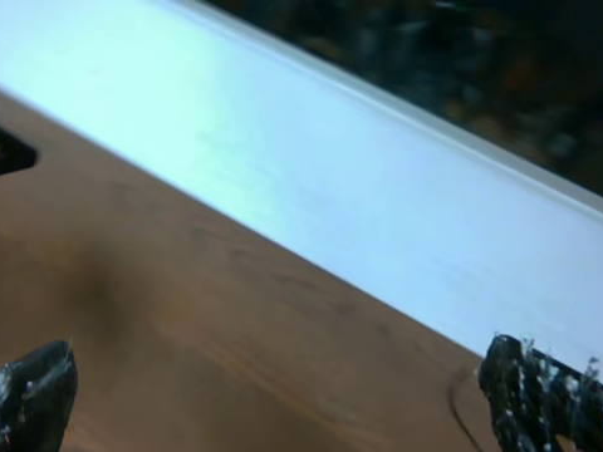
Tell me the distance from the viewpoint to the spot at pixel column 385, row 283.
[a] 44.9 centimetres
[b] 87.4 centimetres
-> b
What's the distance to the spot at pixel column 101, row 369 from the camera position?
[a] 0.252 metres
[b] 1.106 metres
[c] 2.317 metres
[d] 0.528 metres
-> d
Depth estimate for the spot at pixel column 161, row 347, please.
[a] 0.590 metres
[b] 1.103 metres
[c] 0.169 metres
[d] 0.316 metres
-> a
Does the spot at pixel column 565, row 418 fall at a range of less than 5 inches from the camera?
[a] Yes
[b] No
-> a
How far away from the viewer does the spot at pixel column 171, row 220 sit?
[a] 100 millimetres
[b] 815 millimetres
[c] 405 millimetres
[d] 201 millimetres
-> b
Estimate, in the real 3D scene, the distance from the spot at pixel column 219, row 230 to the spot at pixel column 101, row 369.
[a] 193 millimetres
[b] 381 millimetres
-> b
